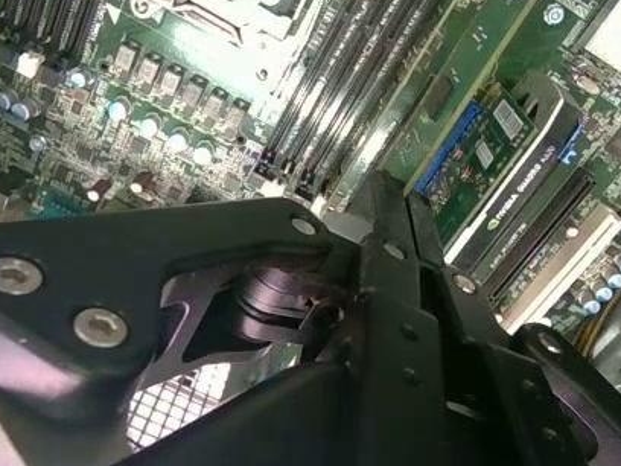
closer one (the spot at (337, 107), the spot at (311, 224)): the spot at (311, 224)
closer one (the spot at (273, 113), the spot at (268, 331)): the spot at (268, 331)
closer one (the spot at (457, 347), the spot at (256, 157)): the spot at (457, 347)
the spot at (337, 107) distance from the spot at (256, 157): 4.5 cm
measured depth of the spot at (605, 465): 10.1 cm
line length the spot at (268, 331) to the spot at (311, 224): 2.5 cm
Euclidean the spot at (457, 347)–the spot at (605, 465): 3.3 cm
